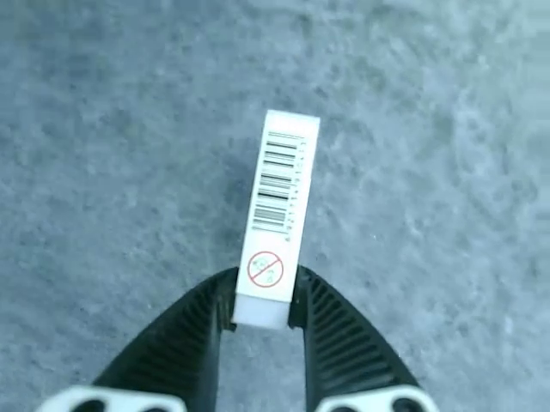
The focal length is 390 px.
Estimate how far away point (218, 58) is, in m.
0.138
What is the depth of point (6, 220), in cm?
14.6
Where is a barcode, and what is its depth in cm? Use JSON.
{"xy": [276, 188], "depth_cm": 11.5}
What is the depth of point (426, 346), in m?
0.158
